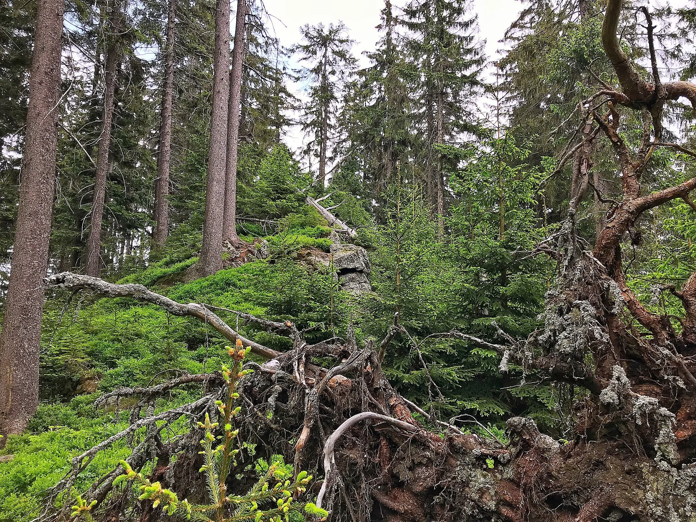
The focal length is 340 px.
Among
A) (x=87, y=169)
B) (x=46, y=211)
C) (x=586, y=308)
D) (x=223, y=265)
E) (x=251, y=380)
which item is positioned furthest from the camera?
(x=87, y=169)

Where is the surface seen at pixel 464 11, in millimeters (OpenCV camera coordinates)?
(6174, -13262, 18266)

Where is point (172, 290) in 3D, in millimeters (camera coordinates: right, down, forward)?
(-5170, 874, 10094)

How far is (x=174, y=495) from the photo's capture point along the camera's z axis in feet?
3.84

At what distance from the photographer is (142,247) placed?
17.9 m

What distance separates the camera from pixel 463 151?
6.31m

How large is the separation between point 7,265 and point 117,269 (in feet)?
18.9

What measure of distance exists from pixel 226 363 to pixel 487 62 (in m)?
20.1

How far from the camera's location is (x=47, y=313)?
8.35 meters

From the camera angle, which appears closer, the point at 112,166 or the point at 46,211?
the point at 46,211

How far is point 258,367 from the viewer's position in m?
2.43

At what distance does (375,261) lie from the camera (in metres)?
5.66

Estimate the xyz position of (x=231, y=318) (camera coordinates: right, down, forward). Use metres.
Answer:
(-1.96, 0.97, 5.75)

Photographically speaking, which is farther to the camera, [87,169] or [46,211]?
[87,169]

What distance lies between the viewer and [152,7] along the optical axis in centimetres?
1569

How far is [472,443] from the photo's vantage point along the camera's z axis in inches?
82.5

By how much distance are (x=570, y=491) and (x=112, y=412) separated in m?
6.08

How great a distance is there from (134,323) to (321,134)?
69.3 feet

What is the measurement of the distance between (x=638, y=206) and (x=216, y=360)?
5.48 m

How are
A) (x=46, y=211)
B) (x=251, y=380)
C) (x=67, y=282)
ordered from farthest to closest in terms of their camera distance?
(x=46, y=211) > (x=67, y=282) > (x=251, y=380)

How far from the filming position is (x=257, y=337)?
4664 mm

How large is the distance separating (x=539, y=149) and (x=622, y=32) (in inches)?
615
